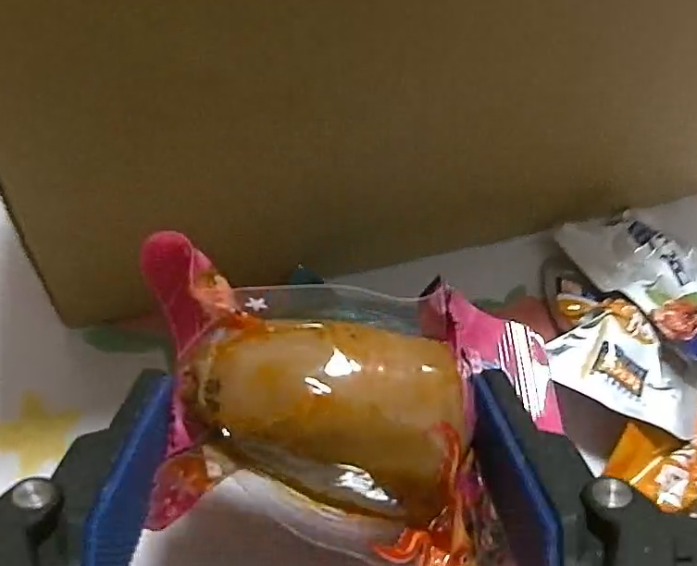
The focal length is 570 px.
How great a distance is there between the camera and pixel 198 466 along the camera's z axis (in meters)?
0.11

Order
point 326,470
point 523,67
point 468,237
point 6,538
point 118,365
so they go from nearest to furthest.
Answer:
point 6,538 → point 326,470 → point 523,67 → point 118,365 → point 468,237

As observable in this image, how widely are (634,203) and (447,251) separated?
0.10 m

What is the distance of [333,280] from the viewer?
8.08 inches

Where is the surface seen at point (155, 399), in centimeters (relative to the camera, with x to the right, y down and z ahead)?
(-3.6, 2.3, 10.2)

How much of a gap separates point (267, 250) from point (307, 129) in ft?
0.15

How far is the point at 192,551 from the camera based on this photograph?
0.453ft

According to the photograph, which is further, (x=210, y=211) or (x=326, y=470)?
(x=210, y=211)

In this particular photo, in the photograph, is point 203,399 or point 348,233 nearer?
point 203,399

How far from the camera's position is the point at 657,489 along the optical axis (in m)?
0.14

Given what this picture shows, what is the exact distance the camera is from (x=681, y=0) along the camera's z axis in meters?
0.15

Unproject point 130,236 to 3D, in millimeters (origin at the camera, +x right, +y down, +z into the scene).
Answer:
(-64, -13, 159)

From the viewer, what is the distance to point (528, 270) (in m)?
0.21

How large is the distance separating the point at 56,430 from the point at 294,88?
12.5cm

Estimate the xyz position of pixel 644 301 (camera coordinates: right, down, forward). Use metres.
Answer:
(0.104, 0.008, 0.180)

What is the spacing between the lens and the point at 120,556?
77 mm

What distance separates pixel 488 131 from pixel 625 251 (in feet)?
0.25

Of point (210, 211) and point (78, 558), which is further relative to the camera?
point (210, 211)

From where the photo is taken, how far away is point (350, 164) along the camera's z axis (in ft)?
0.54

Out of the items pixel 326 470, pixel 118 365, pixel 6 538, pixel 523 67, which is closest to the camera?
pixel 6 538

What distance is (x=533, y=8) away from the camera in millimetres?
139

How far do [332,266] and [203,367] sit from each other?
0.10 m

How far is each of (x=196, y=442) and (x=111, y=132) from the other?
7.9 centimetres
